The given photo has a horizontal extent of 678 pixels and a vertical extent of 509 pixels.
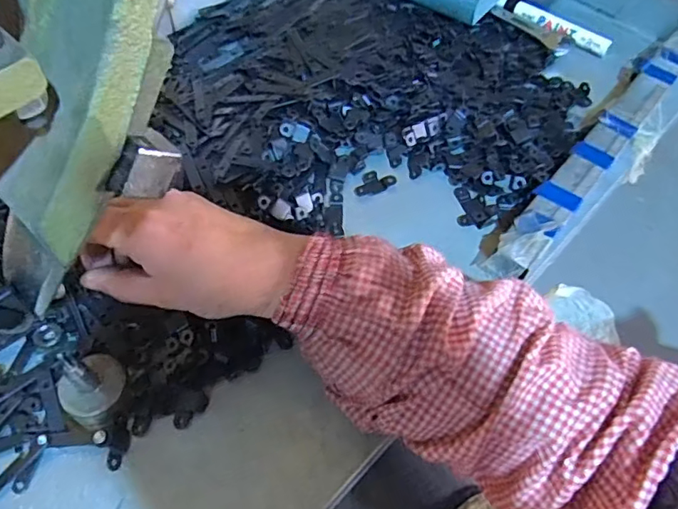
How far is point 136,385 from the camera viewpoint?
34.3cm

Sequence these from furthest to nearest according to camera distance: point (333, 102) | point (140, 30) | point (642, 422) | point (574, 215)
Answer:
point (333, 102)
point (574, 215)
point (642, 422)
point (140, 30)

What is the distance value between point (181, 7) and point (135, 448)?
1.327 ft

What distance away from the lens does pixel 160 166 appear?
19.5 cm

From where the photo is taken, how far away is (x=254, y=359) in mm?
357

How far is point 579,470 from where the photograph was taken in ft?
0.920

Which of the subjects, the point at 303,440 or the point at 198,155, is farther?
the point at 198,155

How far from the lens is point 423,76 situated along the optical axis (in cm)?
49.6

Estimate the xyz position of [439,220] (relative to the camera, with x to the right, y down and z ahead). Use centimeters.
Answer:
(7.9, -2.7, 43.0)

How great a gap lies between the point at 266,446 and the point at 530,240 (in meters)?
0.230

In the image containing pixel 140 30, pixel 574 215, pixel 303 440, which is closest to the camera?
pixel 140 30

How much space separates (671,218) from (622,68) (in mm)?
1063

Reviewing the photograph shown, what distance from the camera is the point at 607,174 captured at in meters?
0.437

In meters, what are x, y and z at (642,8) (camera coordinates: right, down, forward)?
(0.312, -0.251, 0.570)

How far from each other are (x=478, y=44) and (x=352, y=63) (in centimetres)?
13.3

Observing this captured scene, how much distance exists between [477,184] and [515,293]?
14.1 cm

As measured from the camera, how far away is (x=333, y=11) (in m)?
0.536

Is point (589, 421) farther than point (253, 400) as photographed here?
No

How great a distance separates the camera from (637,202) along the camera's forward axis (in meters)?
1.528

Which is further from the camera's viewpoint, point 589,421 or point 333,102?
point 333,102

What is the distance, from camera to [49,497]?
311mm

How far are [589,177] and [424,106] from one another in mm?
145

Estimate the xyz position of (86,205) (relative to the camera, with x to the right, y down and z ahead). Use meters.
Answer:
(-0.091, -0.017, 0.197)
